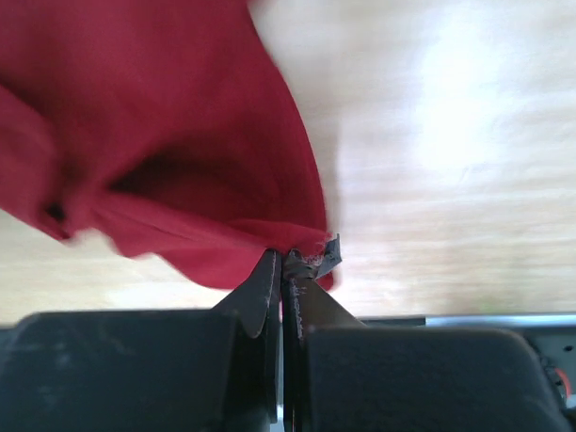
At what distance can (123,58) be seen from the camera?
0.22 meters

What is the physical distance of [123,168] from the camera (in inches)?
9.93

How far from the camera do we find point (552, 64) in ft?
0.67

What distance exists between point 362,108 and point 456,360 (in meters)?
0.21

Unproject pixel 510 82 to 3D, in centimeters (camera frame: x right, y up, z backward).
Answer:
(12.9, 7.8, -21.1)

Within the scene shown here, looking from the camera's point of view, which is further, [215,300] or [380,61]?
[215,300]

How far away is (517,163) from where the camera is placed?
0.762 ft

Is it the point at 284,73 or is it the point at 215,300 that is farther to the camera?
the point at 215,300

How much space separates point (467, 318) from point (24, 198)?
1.163 feet

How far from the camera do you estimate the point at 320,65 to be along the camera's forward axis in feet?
0.72

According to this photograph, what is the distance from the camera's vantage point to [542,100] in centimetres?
21.3

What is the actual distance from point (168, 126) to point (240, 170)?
0.178 ft

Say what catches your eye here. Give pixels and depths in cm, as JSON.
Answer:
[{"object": "pale wooden table", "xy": [457, 133], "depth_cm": 22.8}]

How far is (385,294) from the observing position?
29.3cm

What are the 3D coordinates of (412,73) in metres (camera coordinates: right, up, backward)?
(0.073, 0.084, -0.216)

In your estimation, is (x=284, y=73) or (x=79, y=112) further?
(x=79, y=112)

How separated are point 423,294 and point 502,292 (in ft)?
0.19

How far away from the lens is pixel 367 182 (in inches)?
9.88
